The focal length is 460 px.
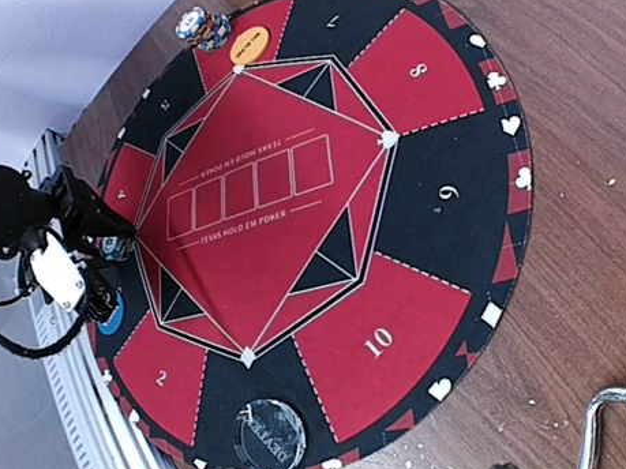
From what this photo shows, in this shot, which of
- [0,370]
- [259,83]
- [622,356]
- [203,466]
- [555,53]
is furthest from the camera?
[0,370]

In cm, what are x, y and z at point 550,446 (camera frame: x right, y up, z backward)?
(14.2, -12.9, -23.5)

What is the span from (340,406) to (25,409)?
47.6 centimetres

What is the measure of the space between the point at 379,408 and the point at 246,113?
11.48 inches

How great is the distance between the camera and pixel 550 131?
0.286m

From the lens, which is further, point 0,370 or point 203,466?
point 0,370

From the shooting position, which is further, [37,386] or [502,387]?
[37,386]

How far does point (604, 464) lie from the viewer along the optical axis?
214 mm

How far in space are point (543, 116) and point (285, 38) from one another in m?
0.266

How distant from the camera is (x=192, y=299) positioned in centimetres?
40.4

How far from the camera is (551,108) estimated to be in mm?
290

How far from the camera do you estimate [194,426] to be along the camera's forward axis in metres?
0.368

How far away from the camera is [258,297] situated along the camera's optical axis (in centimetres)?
36.7

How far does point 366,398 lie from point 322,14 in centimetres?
35.3

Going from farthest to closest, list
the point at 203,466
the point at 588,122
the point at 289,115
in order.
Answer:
the point at 289,115, the point at 203,466, the point at 588,122

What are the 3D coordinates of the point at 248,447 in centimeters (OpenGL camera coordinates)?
(-5.2, -16.3, -33.0)

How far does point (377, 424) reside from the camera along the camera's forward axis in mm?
292

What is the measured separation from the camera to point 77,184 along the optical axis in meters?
0.396

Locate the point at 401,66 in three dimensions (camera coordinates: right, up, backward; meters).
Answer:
(0.071, 0.139, -0.360)

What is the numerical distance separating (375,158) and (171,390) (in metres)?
0.268

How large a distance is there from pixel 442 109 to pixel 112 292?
30.3 centimetres

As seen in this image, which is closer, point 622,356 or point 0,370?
point 622,356

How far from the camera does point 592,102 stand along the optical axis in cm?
27.5
